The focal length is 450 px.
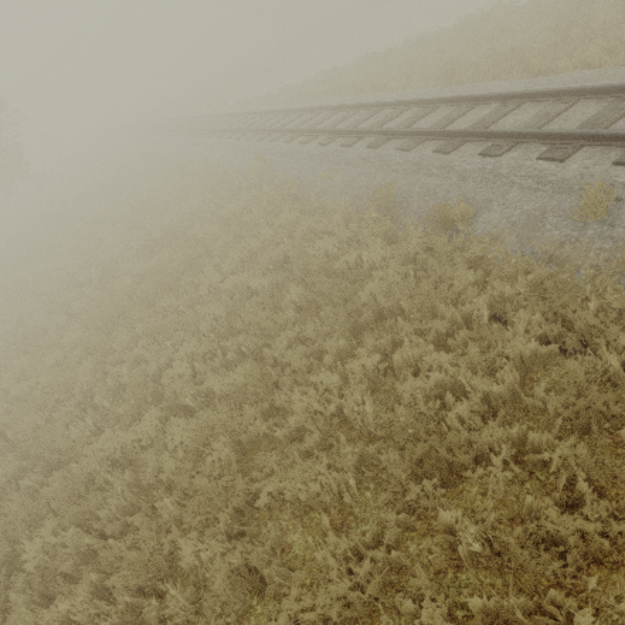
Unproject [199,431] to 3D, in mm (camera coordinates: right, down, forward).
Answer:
(-1453, 1555, 5824)

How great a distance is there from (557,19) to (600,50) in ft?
14.5

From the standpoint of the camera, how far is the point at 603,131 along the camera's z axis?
21.3 ft

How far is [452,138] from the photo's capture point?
9.14 metres

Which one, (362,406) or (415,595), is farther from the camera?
(362,406)

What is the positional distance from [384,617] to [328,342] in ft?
11.4

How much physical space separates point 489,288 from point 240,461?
12.7 feet

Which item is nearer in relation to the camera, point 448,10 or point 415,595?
point 415,595

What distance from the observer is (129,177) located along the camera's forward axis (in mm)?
24306

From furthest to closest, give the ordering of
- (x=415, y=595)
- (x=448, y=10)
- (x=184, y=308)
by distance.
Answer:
(x=448, y=10)
(x=184, y=308)
(x=415, y=595)

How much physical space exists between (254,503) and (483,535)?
8.75 ft

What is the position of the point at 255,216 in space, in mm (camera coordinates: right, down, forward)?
(-1418, -2413, 11939)

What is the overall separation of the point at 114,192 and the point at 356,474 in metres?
21.8

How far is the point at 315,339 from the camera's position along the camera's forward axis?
6752 millimetres

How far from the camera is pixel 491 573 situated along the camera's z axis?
137 inches

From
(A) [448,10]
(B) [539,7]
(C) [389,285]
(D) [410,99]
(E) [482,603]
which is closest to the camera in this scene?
(E) [482,603]

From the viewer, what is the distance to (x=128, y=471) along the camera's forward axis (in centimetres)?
595

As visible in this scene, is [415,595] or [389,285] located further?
[389,285]

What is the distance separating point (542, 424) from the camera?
13.9 feet

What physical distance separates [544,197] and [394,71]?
13.6 m

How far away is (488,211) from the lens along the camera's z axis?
6.89 metres

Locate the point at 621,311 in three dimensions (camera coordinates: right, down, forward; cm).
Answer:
(336, -1, 478)
